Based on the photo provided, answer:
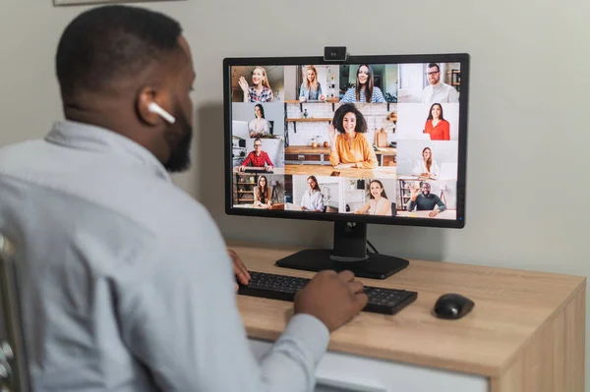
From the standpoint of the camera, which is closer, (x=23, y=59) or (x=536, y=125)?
(x=536, y=125)

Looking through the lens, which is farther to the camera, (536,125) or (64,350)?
(536,125)

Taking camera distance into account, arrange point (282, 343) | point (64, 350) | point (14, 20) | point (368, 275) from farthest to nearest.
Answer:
point (14, 20)
point (368, 275)
point (282, 343)
point (64, 350)

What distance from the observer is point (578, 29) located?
1.64 meters

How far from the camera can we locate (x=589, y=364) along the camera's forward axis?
5.74ft

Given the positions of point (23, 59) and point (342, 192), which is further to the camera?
point (23, 59)

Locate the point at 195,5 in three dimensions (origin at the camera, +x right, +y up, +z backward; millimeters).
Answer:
(-276, 527, -2072)

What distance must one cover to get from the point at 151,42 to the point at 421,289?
31.8 inches

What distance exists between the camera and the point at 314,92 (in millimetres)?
1705

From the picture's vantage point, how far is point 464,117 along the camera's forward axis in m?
1.59

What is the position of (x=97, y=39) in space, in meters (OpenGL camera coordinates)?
(-0.27, 0.21, -1.02)

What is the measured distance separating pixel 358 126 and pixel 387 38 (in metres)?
0.30

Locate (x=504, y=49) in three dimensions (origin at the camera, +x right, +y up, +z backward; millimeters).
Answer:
(481, 336, -1721)

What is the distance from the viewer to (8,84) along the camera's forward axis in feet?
7.73

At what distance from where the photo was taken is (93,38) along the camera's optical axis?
102 centimetres

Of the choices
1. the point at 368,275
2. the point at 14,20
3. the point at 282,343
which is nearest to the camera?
the point at 282,343

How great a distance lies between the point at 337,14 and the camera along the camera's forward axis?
1.89m

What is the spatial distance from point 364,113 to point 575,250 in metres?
0.58

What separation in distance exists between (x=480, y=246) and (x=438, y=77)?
46 centimetres

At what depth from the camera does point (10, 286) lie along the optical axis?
79 cm

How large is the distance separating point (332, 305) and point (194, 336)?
404mm

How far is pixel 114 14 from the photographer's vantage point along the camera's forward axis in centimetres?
104

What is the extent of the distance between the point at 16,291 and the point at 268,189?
102 centimetres
